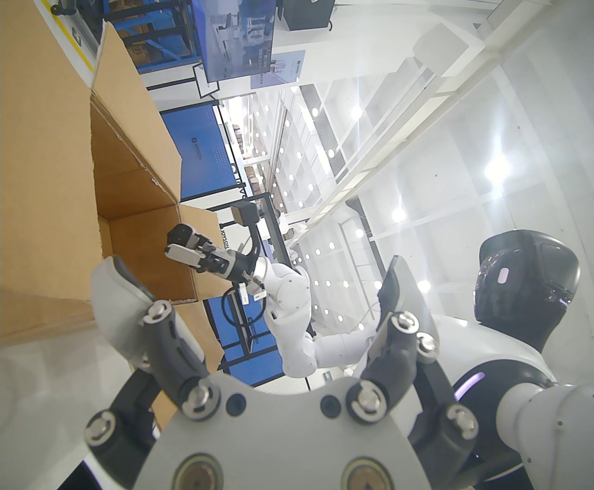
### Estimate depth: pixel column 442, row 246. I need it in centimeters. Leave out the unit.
515.2

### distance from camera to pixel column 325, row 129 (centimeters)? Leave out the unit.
526.4

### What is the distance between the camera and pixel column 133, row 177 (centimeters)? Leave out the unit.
37.6

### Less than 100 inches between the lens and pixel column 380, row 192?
no

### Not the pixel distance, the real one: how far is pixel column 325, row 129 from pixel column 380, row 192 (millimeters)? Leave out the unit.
2159

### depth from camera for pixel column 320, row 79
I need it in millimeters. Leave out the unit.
3695

